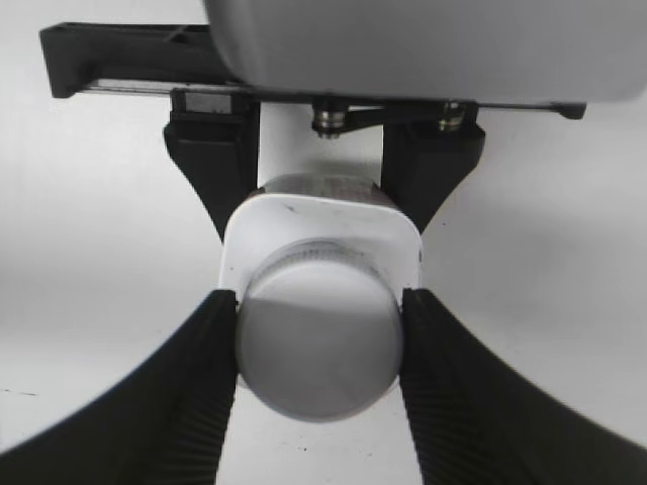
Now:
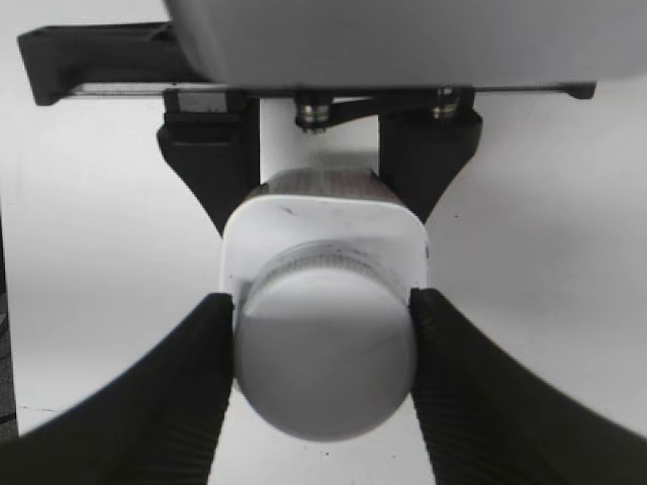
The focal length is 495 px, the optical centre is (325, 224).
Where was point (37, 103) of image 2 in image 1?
[54, 95]
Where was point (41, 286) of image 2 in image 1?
[34, 274]
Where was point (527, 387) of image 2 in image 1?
on the gripper
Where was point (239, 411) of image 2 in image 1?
hidden
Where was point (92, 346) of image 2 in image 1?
[80, 336]
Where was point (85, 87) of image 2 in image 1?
[101, 82]
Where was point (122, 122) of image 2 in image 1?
[127, 118]
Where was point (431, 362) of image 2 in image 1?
on the gripper
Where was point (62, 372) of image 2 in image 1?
[47, 360]
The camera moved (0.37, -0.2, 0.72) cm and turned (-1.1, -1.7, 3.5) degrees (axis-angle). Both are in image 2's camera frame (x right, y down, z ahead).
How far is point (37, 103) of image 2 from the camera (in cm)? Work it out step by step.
In image 1: (54, 95)
Lens distortion: small
With the camera's turn undone = (54, 95) rotated by (1.1, 1.7, -3.5) degrees = (64, 103)
Parallax in x = 64 - 37 = 27 px
Pixels from centre = 64 - 325 = -261 px
Depth = (focal length * move right - pixels from centre * move ahead) / parallax = (495 * 0.37 - (-261) * 0.72) / 27 = (183.15 - (-187.92)) / 27 = 371.07 / 27 = 13.7 cm
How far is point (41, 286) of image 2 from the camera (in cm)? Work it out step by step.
In image 1: (34, 274)
Lens distortion: small
With the camera's turn undone = (34, 274) rotated by (1.1, 1.7, -3.5) degrees = (57, 281)
Parallax in x = 57 - 41 = 16 px
Pixels from centre = 57 - 325 = -268 px
Depth = (focal length * move right - pixels from centre * move ahead) / parallax = (495 * 0.37 - (-268) * 0.72) / 16 = (183.15 - (-192.96)) / 16 = 376.11 / 16 = 23.5 cm
